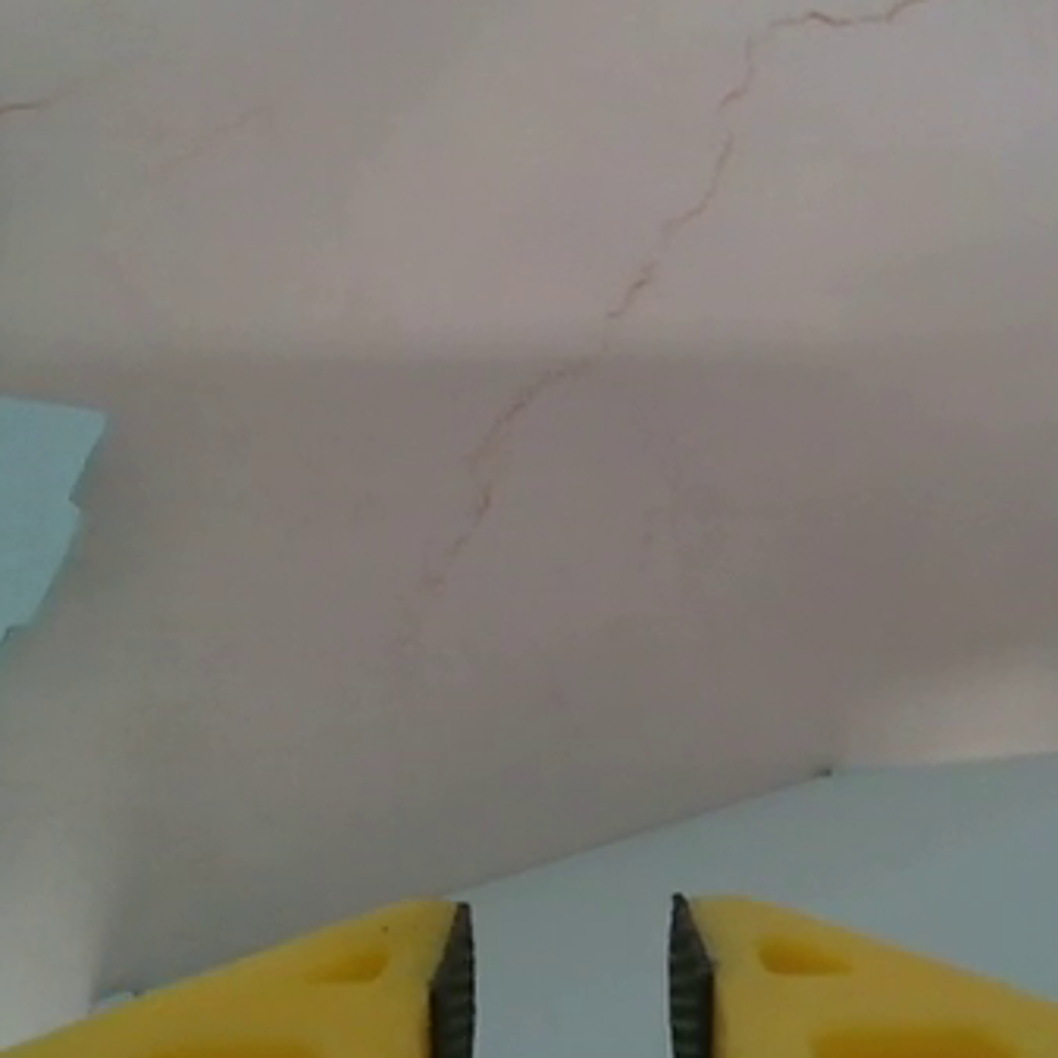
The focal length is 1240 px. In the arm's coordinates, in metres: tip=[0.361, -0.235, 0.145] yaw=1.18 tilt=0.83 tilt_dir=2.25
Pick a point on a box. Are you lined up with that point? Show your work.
Box: pixel (1053, 862)
Where the gripper would land, going straight down: (213, 887)
Gap right in the image ≈ 0.084 m
Gap up in the image ≈ 0.004 m
Image right, in the arm's axes = (cos(yaw), sin(yaw)) = (cos(1.18), sin(1.18)) = (0.381, 0.925)
Image up, in the arm's axes = (-sin(yaw), cos(yaw)) = (-0.925, 0.381)
Move = gap right × image right + gap up × image up = 0.084 × (0.381, 0.925) + 0.004 × (-0.925, 0.381) = (0.028, 0.079) m
New position = tip + move = (0.361, -0.235) + (0.028, 0.079) = (0.389, -0.156) m
Distance to move = √(0.028² + 0.079²) = 0.084 m
Lined up (within 0.02 m)? 0.084 ≥ 0.02, so no
